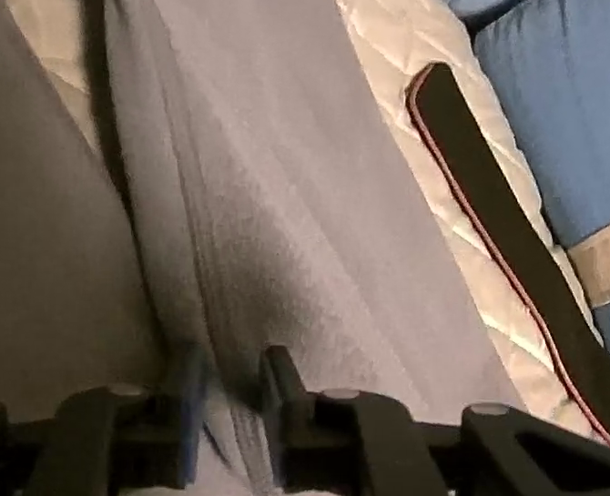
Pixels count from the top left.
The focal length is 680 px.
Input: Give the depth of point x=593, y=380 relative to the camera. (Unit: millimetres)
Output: 357 mm.
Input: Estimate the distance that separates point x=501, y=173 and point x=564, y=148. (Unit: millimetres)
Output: 63 mm.
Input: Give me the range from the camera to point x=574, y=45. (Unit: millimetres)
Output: 408 mm.
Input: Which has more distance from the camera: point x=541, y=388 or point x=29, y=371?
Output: Point x=541, y=388.
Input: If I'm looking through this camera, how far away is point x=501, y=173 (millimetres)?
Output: 386 mm.
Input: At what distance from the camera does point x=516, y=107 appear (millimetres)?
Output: 432 mm.
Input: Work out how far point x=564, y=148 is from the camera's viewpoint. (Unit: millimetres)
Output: 414 mm.
